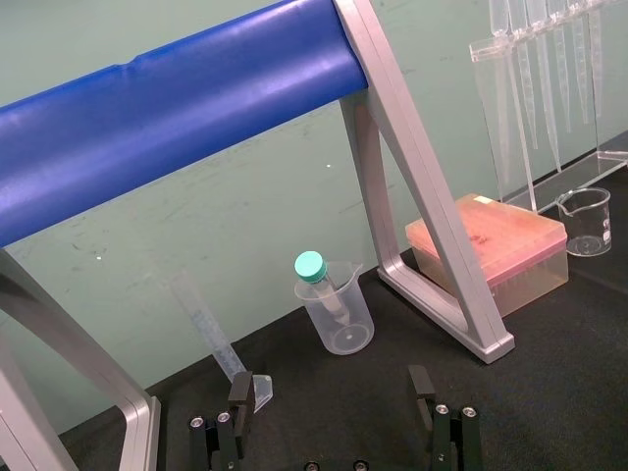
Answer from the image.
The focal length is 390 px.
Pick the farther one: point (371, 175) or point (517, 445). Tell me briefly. Point (371, 175) is deeper.
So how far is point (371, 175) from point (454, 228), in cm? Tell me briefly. Around 11.2 centimetres.
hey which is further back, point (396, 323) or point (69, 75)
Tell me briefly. Point (69, 75), by depth.
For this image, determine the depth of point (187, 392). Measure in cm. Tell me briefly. 40.7 centimetres, roughly.
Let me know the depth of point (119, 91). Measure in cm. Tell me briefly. Looks like 22.8 centimetres.
